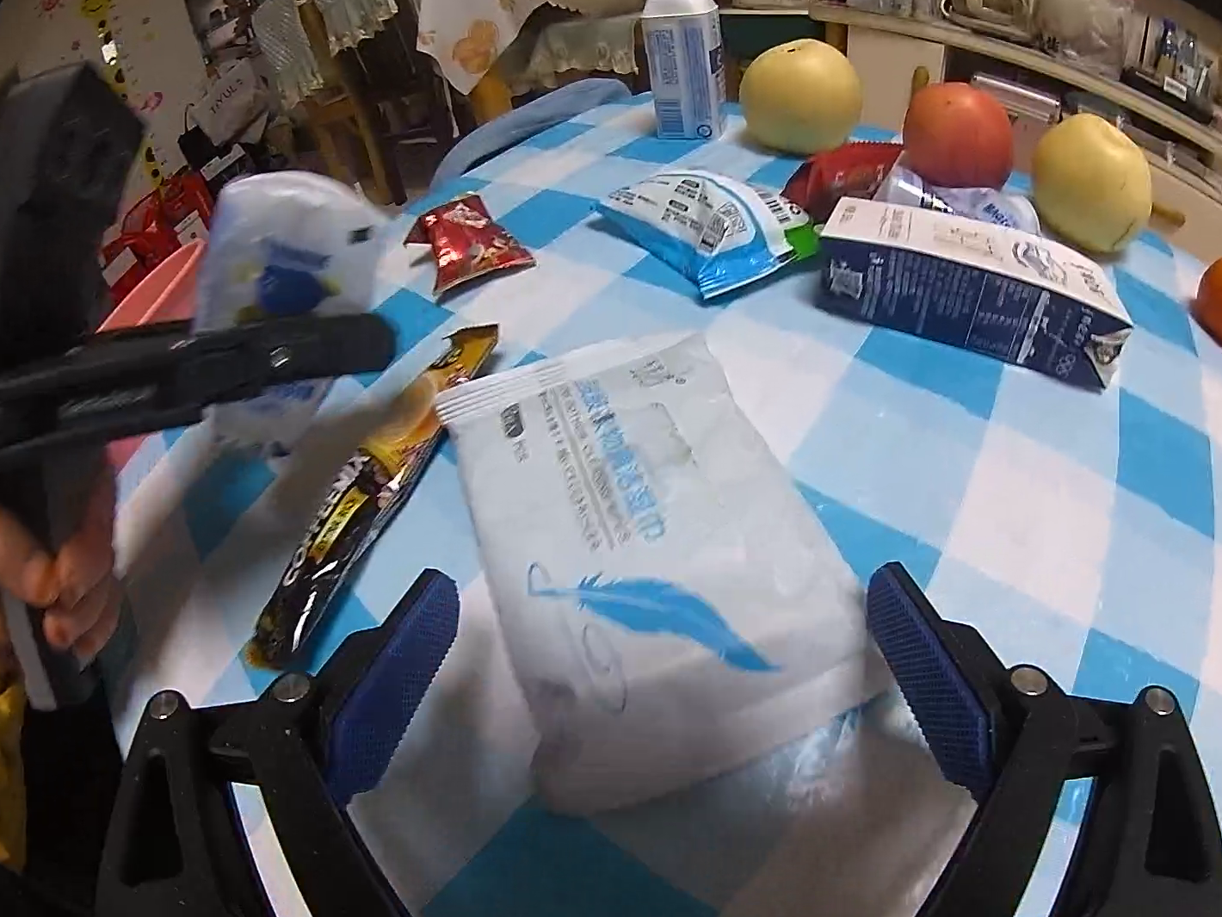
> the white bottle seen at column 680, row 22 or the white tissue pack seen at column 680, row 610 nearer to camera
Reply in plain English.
Between the white bottle seen at column 680, row 22 and the white tissue pack seen at column 680, row 610, the lens is nearest to the white tissue pack.
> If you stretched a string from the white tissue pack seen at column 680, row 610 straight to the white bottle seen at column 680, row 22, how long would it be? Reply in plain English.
The distance of the white tissue pack seen at column 680, row 610 from the white bottle seen at column 680, row 22 is about 34.0 centimetres.
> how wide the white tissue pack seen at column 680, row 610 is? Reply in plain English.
For the white tissue pack seen at column 680, row 610, the width is 8.5 centimetres.
